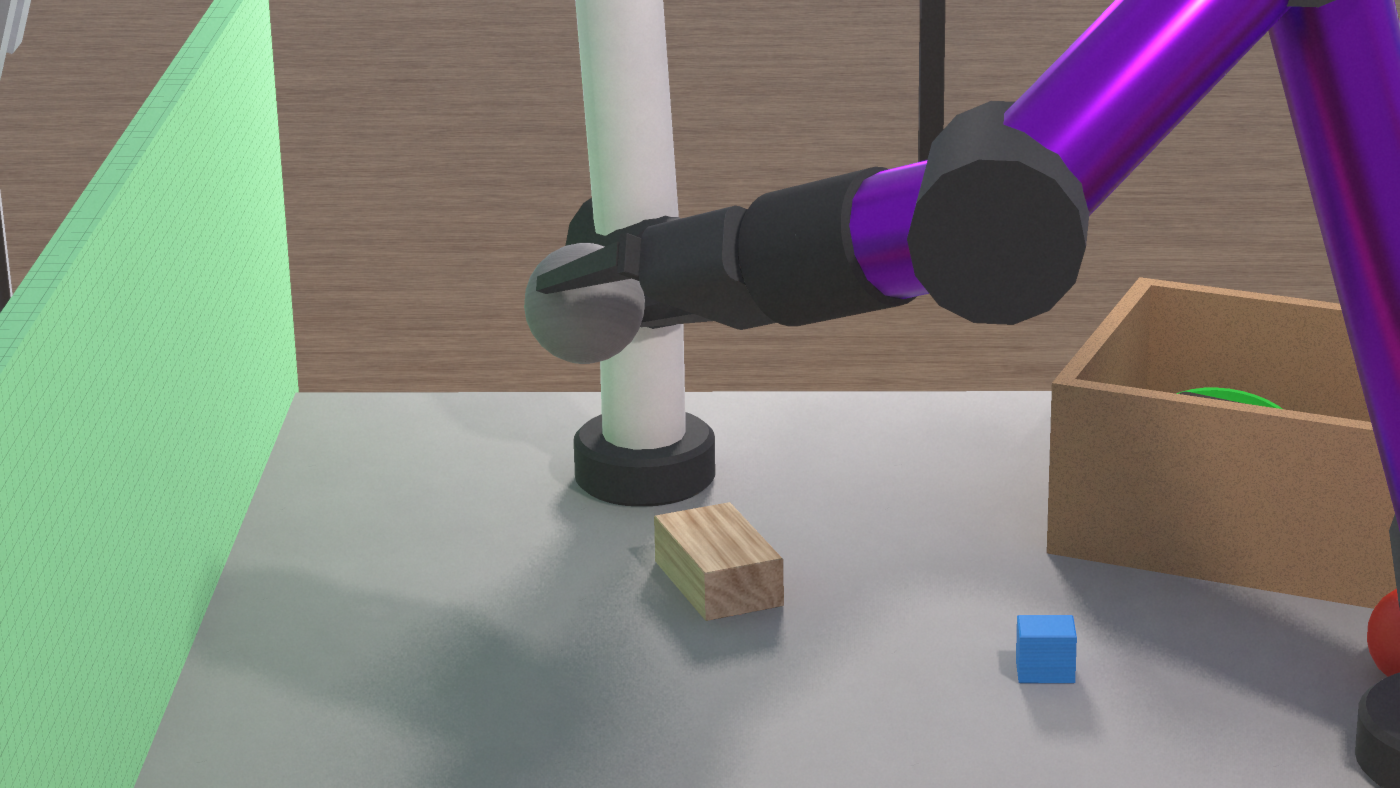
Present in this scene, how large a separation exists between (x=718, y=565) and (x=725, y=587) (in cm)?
1.4

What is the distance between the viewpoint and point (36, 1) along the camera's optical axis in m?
6.517

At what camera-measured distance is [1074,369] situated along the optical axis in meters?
1.911

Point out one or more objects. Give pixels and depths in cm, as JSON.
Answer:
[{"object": "ball", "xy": [583, 312], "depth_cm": 162.2}]

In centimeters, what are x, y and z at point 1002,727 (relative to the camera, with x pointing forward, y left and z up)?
(173.2, -17.5, -19.3)

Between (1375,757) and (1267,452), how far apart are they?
0.256m

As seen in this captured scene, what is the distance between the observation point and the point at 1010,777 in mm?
1680

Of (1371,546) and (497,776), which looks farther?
(1371,546)

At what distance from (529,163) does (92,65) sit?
1136mm

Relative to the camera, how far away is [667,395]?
200.7 cm

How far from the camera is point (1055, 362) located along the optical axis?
4540 mm

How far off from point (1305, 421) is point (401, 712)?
577 millimetres

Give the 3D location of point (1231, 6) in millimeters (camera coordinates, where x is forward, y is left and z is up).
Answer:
(1459, -259, 189)

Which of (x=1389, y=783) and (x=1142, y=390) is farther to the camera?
(x=1142, y=390)

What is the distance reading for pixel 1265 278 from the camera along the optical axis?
15.908 ft

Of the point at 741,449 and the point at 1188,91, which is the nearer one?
the point at 1188,91

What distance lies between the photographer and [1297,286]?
15.792 feet

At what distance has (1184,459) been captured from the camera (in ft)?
6.149
